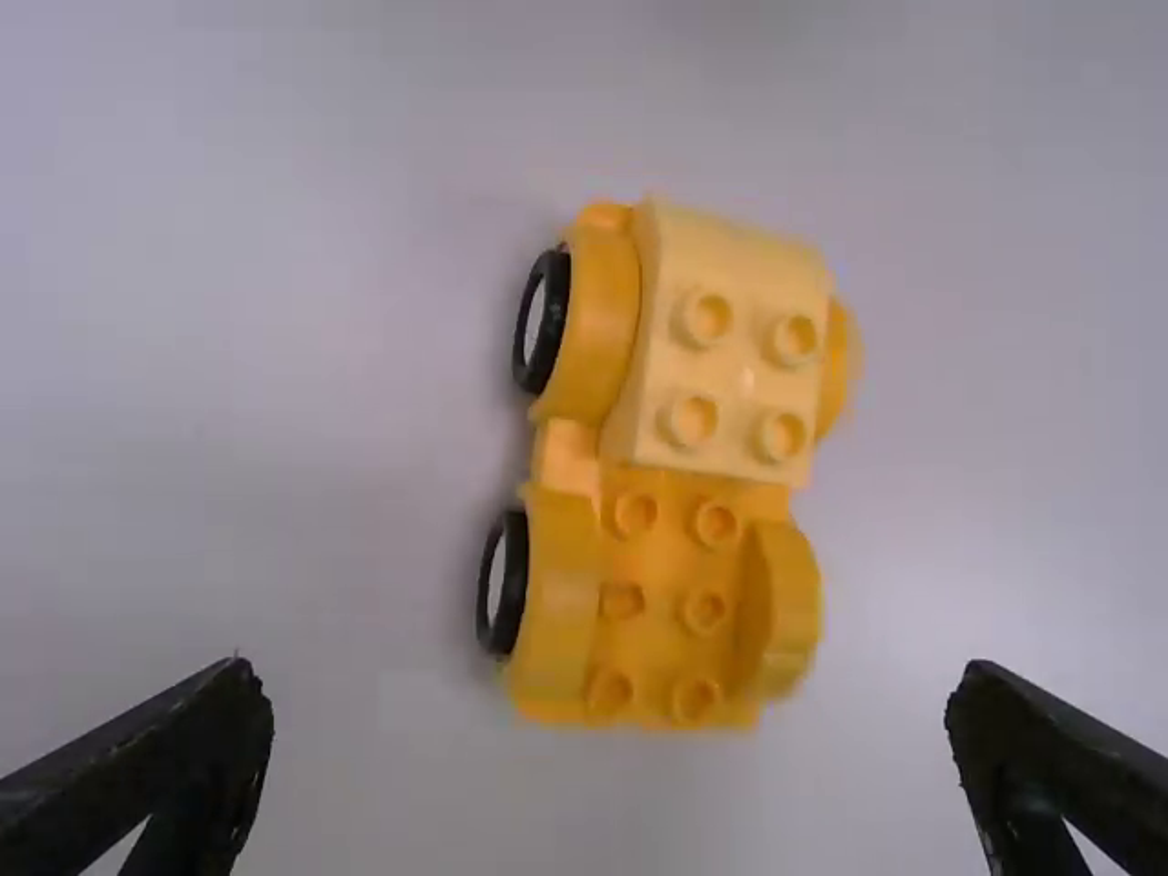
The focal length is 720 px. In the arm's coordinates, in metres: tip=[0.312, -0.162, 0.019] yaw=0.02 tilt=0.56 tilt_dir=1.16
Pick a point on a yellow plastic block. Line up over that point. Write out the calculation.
Yellow plastic block: at (719, 393)
Where the gripper would land: (564, 656)
Error right in the picture ≈ 0.025 m
Error up in the picture ≈ 0.045 m
Picture right, in the arm's axes = (cos(yaw), sin(yaw)) = (cos(0.02), sin(0.02)) = (1.000, 0.020)
Picture up, in the arm's axes = (-sin(yaw), cos(yaw)) = (-0.020, 1.000)
Move = error right * picture right + error up * picture up = 0.025 * (1.000, 0.020) + 0.045 * (-0.020, 1.000) = (0.024, 0.045) m
Target = tip + move = (0.312, -0.162) + (0.024, 0.045) = (0.336, -0.117) m
Length of the move = sqrt(0.024^2 + 0.045^2) = 0.051 m
Lined up to begin with (within 0.02 m)? 0.051 >= 0.02, so no
